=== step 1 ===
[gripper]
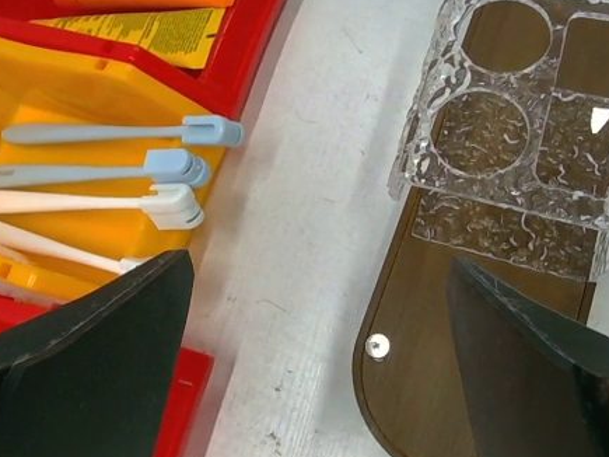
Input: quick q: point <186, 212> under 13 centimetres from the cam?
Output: No
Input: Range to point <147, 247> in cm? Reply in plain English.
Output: It's 29.6 centimetres away.
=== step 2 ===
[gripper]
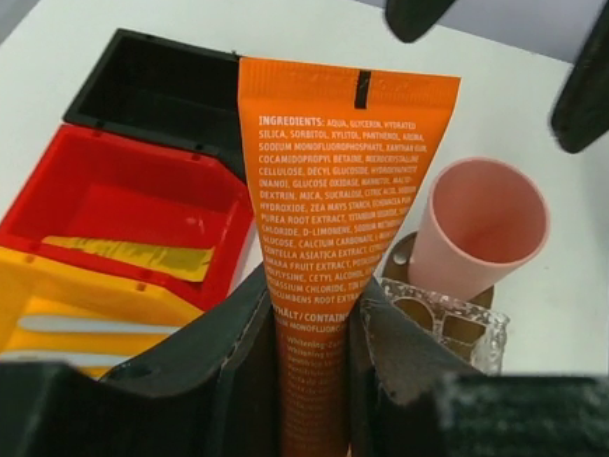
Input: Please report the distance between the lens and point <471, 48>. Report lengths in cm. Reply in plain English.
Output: Looks like 66.9 centimetres.
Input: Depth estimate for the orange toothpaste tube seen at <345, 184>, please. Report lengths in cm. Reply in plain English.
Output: The orange toothpaste tube seen at <345, 184> sits about 10.0 centimetres away.
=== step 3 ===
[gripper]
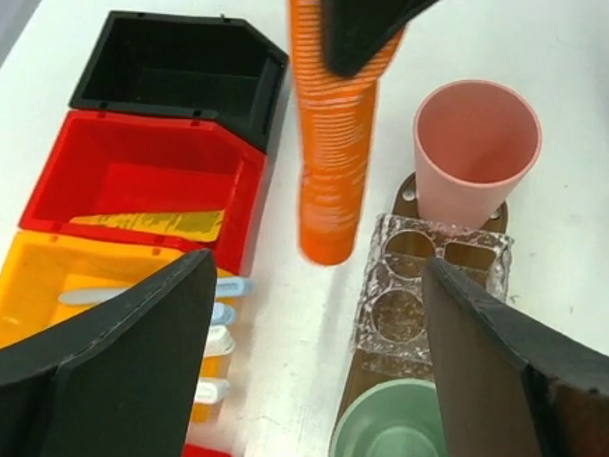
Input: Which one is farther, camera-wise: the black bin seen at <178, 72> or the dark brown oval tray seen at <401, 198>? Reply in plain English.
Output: The black bin.
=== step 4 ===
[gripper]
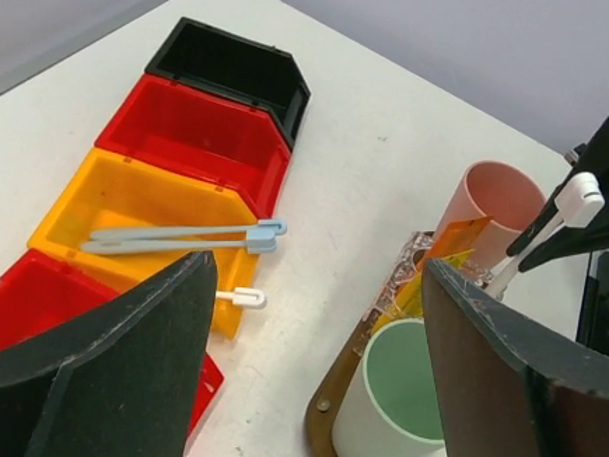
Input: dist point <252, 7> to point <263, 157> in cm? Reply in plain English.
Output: ~34.8 centimetres
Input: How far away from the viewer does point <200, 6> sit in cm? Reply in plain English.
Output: It's 82.7 centimetres away.
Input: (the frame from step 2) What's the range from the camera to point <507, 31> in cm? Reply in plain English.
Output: 69.8 centimetres.
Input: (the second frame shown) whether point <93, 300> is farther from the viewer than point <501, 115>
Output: No
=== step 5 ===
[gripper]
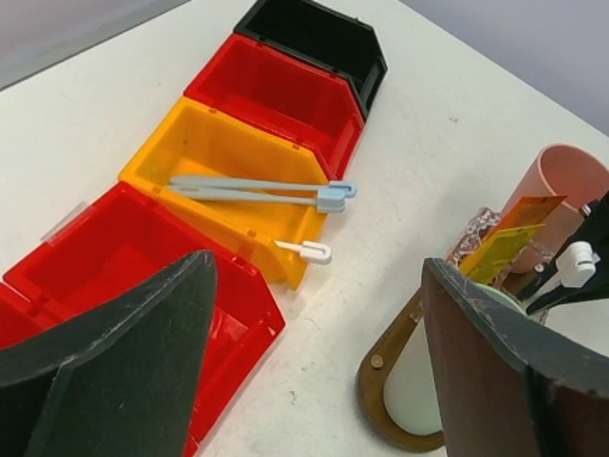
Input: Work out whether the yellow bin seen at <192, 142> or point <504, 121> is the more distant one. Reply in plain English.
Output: Point <504, 121> sits farther back.
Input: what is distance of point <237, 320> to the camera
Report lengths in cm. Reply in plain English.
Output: Somewhere near 50.2 centimetres.
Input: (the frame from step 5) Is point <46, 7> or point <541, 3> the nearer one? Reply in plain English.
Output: I'd say point <46, 7>.
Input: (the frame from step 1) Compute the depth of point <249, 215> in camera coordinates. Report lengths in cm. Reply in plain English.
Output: Approximately 33.4 centimetres.
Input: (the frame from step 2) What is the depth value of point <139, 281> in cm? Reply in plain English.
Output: Close to 42.2 centimetres.
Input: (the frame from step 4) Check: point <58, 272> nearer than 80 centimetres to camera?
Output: Yes
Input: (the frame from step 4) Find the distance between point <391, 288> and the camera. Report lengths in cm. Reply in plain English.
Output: Maybe 46.8 centimetres.
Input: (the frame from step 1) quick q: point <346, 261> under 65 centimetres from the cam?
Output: Yes
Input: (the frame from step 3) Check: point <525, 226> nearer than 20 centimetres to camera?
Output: No
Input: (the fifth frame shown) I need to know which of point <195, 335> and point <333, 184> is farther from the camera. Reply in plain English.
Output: Point <333, 184>, by depth.
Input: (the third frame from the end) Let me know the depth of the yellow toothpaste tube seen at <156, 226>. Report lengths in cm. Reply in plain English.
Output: I'd say 49.3 centimetres.
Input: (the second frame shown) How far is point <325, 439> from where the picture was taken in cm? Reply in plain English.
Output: I'd estimate 11.6 centimetres.
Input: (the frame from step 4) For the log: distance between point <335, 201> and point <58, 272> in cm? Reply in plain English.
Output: Roughly 32.4 centimetres.
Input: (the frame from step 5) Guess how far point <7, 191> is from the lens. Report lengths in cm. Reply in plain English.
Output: Approximately 52.5 centimetres.
